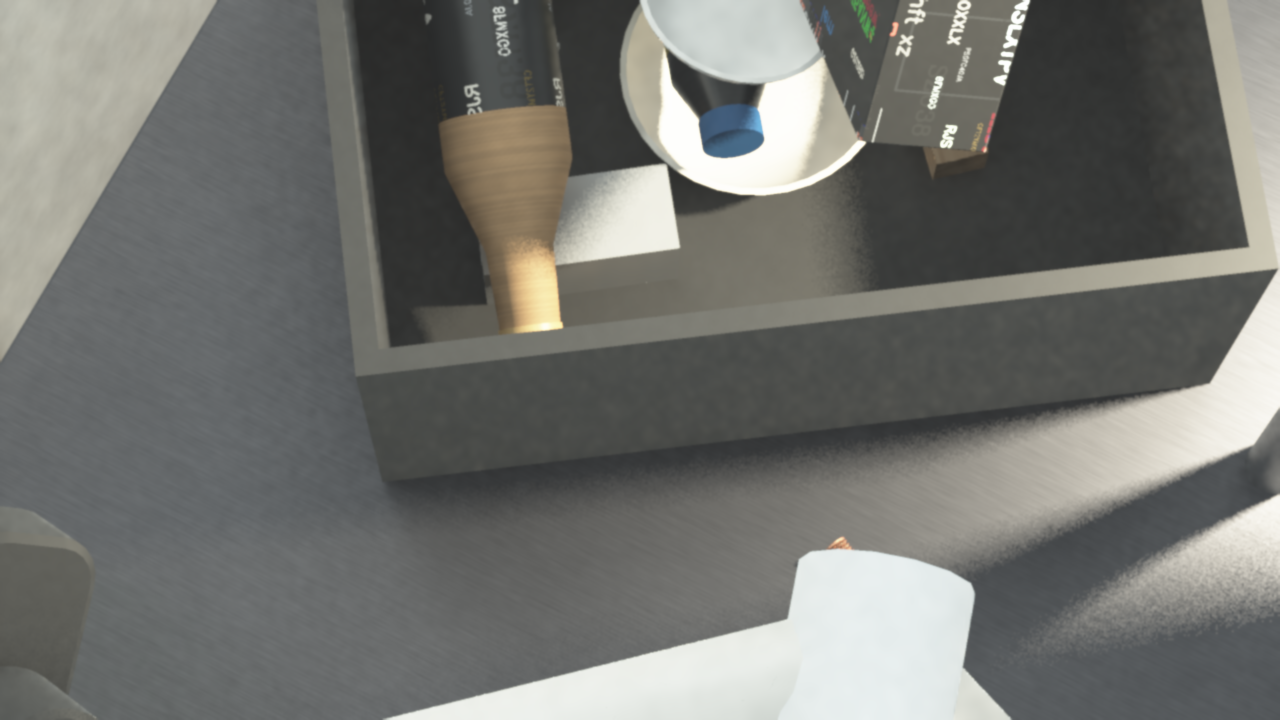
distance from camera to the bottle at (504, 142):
1.49 m.
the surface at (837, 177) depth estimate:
1.60 m.
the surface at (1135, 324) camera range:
1.46 m.
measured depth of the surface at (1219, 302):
1.44 m.
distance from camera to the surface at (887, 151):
1.60 m.
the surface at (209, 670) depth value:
1.52 m.
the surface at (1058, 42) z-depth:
1.62 m.
